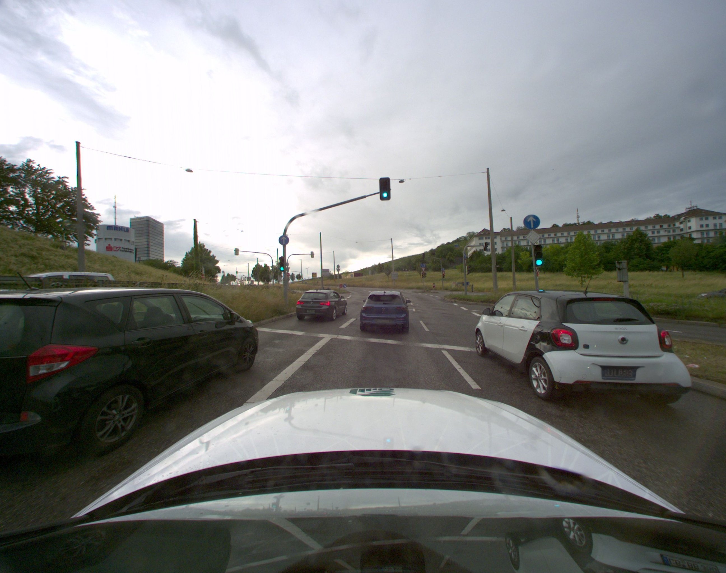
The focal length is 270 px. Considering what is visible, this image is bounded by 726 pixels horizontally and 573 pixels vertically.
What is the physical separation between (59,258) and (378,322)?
31216 mm

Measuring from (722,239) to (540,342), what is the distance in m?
81.0

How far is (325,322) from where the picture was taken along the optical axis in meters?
11.8

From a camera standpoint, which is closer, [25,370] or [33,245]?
[25,370]

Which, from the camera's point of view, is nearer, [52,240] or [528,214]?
[528,214]

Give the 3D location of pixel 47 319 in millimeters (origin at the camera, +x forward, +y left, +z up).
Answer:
(2223, 2625, -279)

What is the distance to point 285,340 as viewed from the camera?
7858 millimetres

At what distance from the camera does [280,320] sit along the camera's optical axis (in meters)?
12.4

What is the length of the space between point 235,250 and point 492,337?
128ft

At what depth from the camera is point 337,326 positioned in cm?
1079

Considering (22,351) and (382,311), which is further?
(382,311)

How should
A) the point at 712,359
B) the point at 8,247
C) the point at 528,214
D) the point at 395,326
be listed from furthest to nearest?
1. the point at 8,247
2. the point at 528,214
3. the point at 395,326
4. the point at 712,359

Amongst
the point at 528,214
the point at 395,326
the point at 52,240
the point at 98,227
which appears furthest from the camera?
the point at 98,227

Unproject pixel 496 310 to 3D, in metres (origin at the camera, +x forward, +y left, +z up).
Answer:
(5.52, -2.61, -0.52)

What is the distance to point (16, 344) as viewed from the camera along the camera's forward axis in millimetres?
2115

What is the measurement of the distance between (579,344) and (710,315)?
15.3 meters

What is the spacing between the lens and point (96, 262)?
2692 centimetres

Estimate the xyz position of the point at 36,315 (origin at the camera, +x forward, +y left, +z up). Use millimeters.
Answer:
(2276, 2779, -256)

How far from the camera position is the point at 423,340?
26.3 ft

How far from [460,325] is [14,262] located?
98.5ft

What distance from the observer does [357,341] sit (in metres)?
8.58

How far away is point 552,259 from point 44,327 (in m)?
81.4

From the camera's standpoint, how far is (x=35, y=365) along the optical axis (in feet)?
7.10
